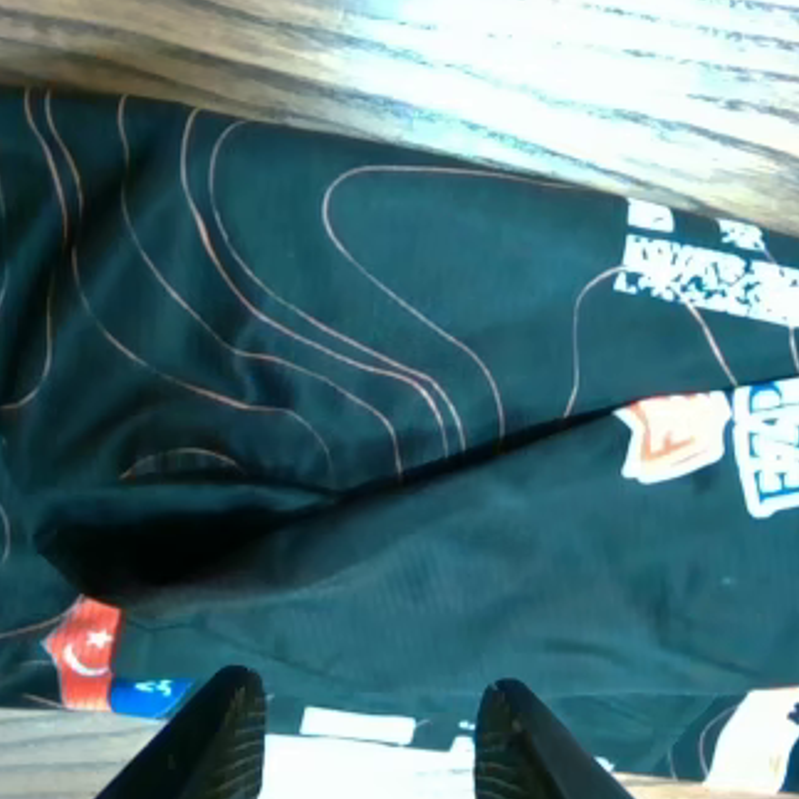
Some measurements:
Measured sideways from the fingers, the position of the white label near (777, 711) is 12 cm right.
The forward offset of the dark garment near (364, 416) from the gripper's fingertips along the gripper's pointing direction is 9 cm.
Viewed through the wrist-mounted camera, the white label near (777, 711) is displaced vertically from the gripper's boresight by 11 cm down.
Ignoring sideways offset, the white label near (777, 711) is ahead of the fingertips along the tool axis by 11 cm.
